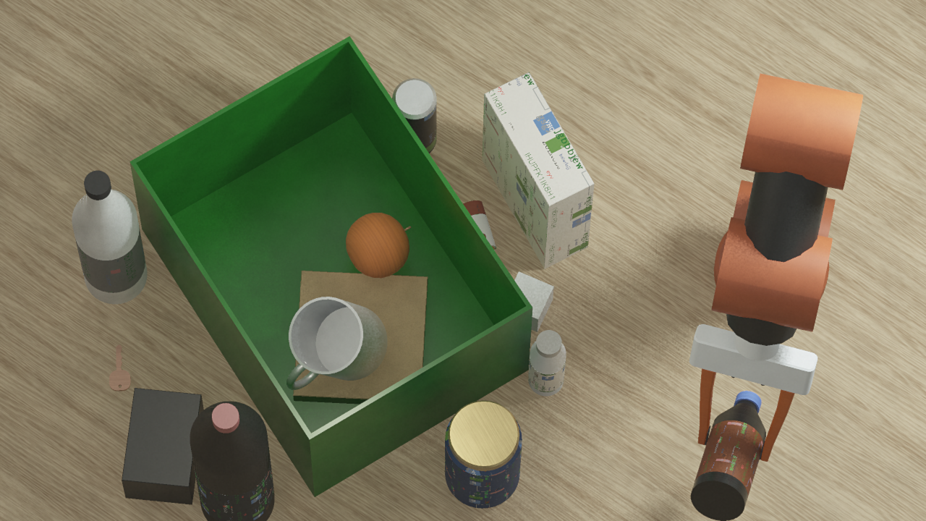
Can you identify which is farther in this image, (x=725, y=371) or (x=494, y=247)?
(x=494, y=247)

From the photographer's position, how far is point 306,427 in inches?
186.76

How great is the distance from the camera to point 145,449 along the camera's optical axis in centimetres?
489.0

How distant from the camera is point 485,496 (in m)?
4.89

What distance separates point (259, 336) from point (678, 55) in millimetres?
630

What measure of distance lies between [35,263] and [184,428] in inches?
12.14

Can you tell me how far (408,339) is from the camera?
498.9cm

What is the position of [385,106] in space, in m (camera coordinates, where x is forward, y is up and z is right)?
(4.918, 0.181, -0.091)

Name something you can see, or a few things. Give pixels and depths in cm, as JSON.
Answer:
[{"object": "box", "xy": [537, 170], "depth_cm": 486.6}, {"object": "bottle", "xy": [108, 242], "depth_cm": 484.6}]

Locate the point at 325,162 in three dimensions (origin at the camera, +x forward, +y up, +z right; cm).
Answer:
(509.1, 11.9, -16.8)

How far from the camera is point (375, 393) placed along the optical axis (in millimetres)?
4965

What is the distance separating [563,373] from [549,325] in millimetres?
94

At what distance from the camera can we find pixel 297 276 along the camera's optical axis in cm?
503.9

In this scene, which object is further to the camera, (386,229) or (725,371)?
(386,229)

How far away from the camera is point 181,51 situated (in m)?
5.14

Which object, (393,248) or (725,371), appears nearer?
(725,371)

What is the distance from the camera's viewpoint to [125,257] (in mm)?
4900

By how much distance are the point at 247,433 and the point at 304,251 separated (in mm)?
420
